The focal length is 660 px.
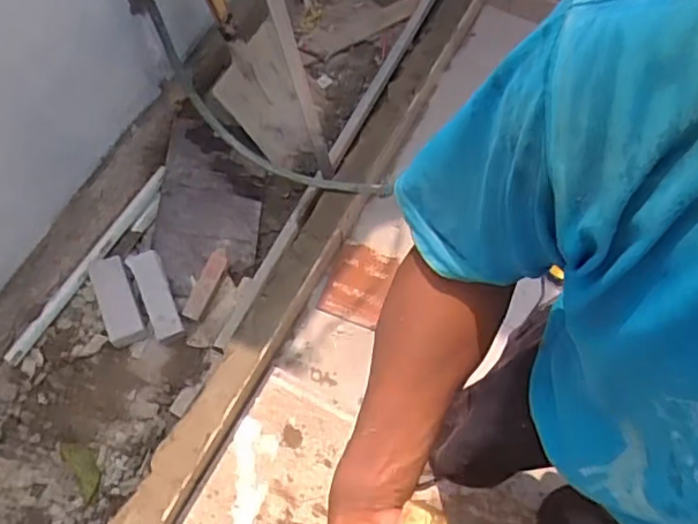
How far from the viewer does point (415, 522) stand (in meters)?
0.459

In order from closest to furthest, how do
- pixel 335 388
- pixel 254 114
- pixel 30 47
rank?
1. pixel 30 47
2. pixel 335 388
3. pixel 254 114

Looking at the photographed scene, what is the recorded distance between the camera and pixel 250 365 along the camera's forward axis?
1.287 meters

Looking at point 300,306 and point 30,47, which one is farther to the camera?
point 300,306

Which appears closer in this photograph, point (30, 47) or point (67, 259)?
point (30, 47)

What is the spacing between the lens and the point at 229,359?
4.272 ft

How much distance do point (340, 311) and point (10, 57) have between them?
0.790 m

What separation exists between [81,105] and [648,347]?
130.5 cm

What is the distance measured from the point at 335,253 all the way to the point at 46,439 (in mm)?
708

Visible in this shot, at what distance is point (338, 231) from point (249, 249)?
217 mm

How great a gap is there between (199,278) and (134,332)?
0.580 feet

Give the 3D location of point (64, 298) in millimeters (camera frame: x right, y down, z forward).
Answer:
(-625, 80, 1444)

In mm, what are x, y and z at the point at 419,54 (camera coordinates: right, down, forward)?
(174, -512, 1628)

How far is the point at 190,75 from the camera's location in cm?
145.1

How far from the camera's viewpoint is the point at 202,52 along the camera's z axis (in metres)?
1.411

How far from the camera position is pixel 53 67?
49.25 inches

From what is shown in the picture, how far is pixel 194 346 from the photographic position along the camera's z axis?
1.436m

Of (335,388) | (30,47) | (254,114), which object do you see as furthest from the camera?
(254,114)

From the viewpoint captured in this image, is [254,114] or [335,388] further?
[254,114]

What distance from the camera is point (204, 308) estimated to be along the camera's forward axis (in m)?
1.425

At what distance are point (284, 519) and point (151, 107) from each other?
3.006 ft

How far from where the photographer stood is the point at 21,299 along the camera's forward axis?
1.393 metres

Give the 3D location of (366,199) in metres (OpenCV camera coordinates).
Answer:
(0.038, -0.138, 1.441)
